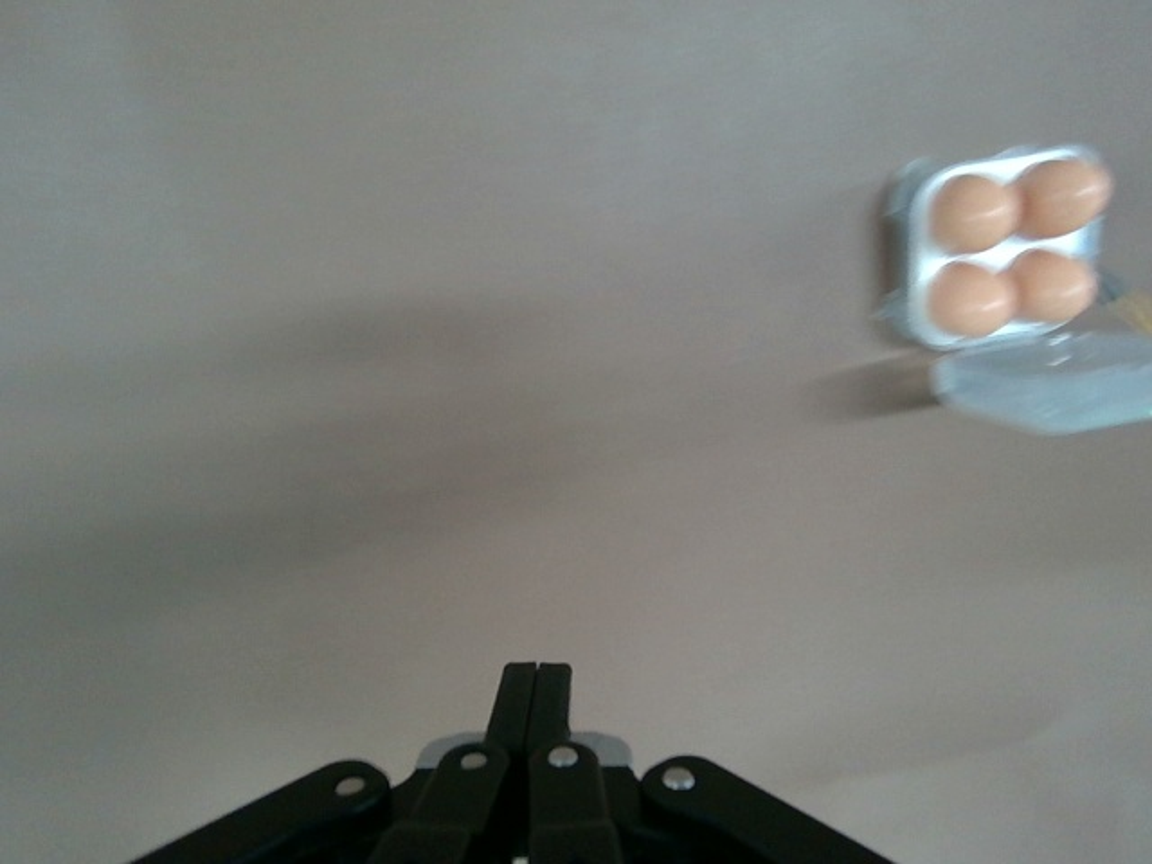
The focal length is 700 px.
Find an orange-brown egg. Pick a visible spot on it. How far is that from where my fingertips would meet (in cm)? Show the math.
Where the fingertips would meet: at (537, 703), depth ≈ 16.4 cm
Orange-brown egg: at (1066, 193), depth ≈ 35.6 cm
Ahead = object depth - fingertip depth = 35.6 - 16.4 = 19.2 cm
Right of the fingertips ≈ 26.0 cm
Down from the fingertips ≈ -18.9 cm
Distance = sqrt(ahead^2 + right^2 + down^2) = sqrt(19.2^2 + 26.0^2 + (-18.9)^2) = 37.4 cm
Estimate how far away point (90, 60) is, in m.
0.334
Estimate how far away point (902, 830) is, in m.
0.570
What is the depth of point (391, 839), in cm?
9.1
